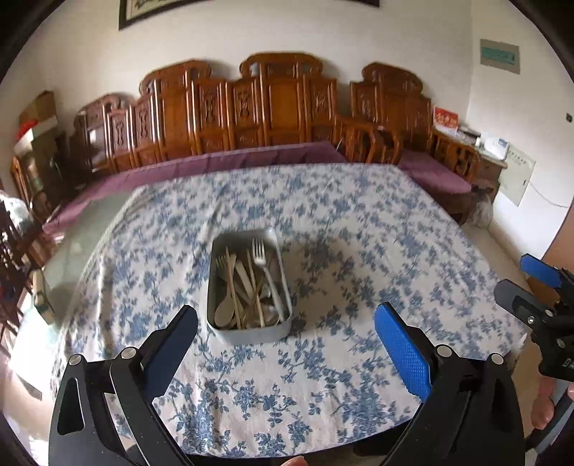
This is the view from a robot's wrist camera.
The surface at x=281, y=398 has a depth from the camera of 0.25 metres.
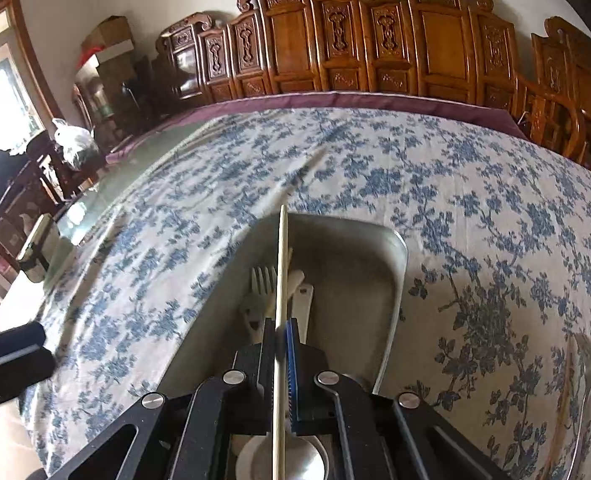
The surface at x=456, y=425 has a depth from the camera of 0.12 metres.
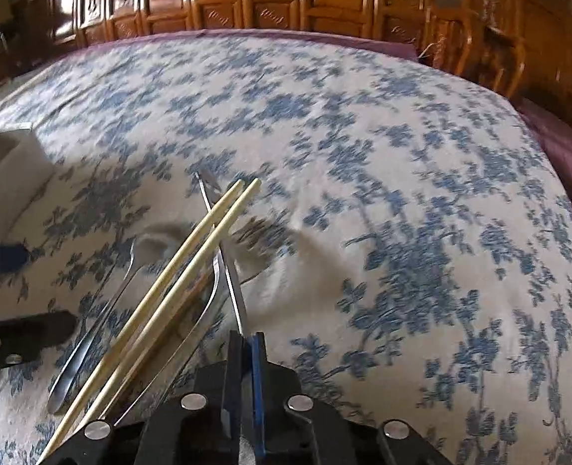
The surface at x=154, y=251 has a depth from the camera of 0.18 metres.
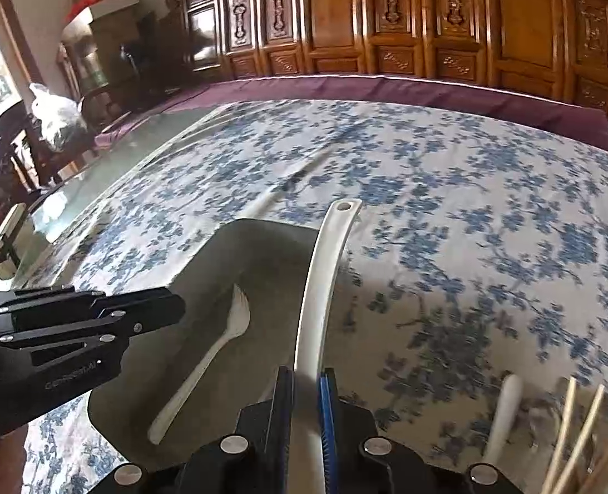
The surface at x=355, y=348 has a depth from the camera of 0.24 metres.
